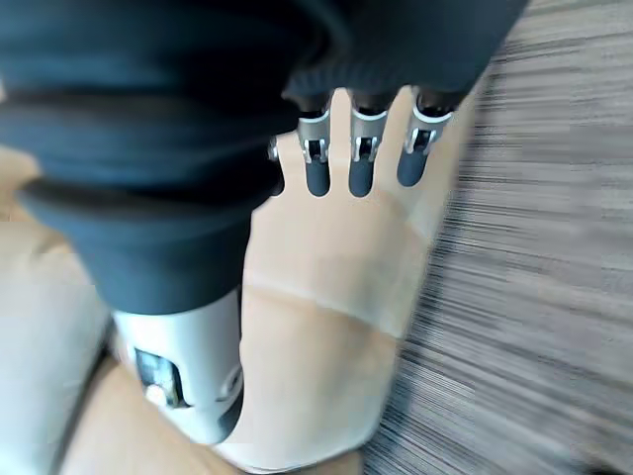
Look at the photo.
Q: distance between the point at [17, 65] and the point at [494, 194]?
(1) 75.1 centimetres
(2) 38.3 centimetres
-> (1) 75.1 centimetres
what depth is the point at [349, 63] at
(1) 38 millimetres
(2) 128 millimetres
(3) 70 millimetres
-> (3) 70 millimetres
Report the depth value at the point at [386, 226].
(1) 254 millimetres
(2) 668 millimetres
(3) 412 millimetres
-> (3) 412 millimetres
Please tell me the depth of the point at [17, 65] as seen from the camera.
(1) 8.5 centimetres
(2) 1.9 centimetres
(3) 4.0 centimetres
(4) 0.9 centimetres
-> (3) 4.0 centimetres
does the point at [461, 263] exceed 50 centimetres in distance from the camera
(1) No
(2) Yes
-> (2) Yes
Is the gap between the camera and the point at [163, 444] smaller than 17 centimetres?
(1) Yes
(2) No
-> (2) No
